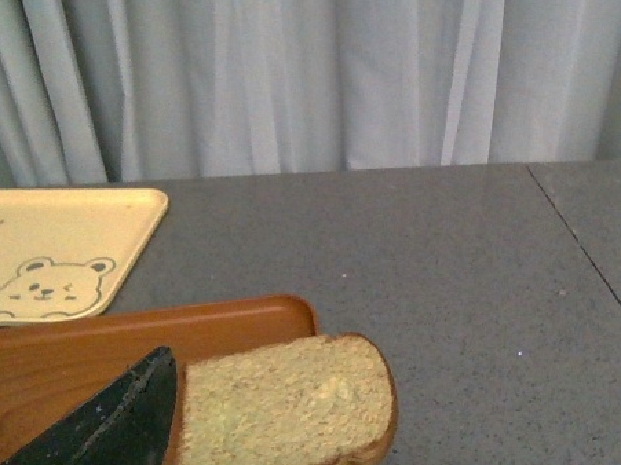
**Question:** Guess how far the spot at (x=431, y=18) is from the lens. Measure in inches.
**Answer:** It's 23.0 in away.

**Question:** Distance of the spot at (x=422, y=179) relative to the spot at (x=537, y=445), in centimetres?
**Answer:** Around 39.4 cm.

